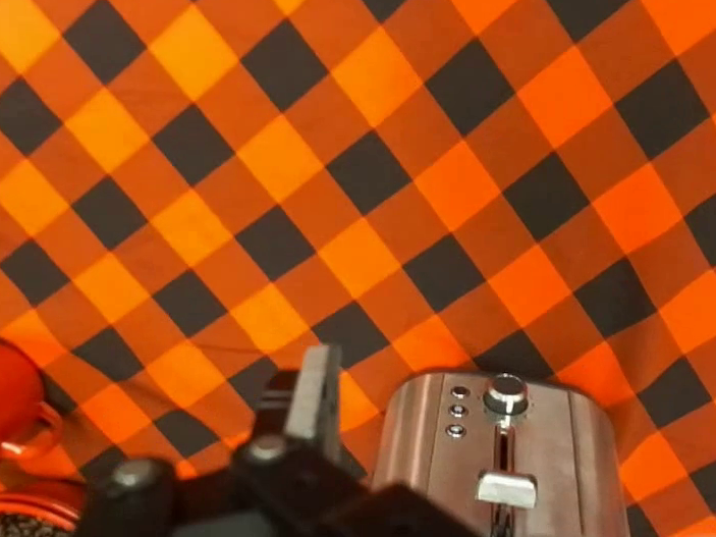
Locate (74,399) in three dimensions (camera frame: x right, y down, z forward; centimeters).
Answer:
(-21.8, 10.2, 58.8)

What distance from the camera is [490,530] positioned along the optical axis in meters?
0.370

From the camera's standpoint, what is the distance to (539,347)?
485mm

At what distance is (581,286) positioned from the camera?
463 millimetres

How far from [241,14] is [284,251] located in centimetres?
14.8

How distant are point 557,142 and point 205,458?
1.168ft

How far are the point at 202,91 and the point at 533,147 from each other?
20.4 centimetres

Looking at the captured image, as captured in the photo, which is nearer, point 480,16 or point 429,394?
point 480,16

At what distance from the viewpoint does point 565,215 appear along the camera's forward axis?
1.471 feet

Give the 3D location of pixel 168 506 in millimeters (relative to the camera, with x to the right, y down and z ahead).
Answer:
(-26, 33, 103)

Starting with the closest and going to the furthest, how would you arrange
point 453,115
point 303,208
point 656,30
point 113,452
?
point 656,30, point 453,115, point 303,208, point 113,452

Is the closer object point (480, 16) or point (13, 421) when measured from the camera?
point (480, 16)

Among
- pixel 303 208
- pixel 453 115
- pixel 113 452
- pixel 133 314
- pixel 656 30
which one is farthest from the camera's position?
pixel 113 452

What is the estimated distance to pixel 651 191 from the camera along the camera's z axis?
0.431m

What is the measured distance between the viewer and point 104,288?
1.776 ft

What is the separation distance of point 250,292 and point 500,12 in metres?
0.243

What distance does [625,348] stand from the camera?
47.1cm

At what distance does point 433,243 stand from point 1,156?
11.58 inches

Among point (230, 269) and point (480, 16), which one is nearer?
point (480, 16)

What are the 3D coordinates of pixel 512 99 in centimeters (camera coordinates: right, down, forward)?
(9.0, -9.8, 43.0)

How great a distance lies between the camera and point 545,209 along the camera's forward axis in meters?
0.449

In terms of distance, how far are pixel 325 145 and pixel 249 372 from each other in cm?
18.0

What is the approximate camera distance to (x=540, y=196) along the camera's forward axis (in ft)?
1.466
